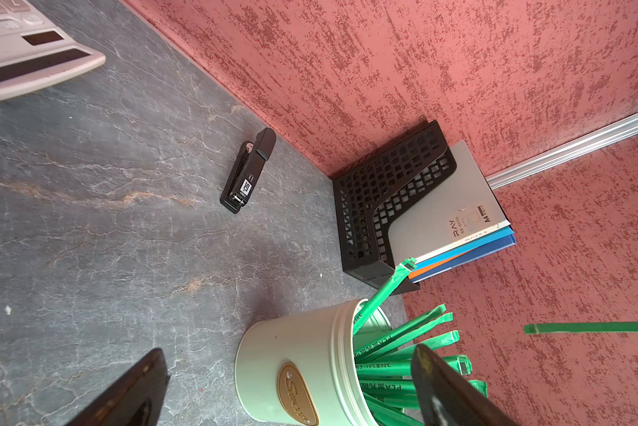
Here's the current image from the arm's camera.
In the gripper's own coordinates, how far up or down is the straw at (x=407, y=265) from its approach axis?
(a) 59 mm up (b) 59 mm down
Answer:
(b) 59 mm down
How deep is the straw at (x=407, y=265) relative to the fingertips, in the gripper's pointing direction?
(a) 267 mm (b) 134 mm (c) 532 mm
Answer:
(b) 134 mm
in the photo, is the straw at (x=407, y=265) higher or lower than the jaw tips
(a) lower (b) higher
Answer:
(b) higher
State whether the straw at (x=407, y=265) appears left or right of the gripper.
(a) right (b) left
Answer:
(a) right
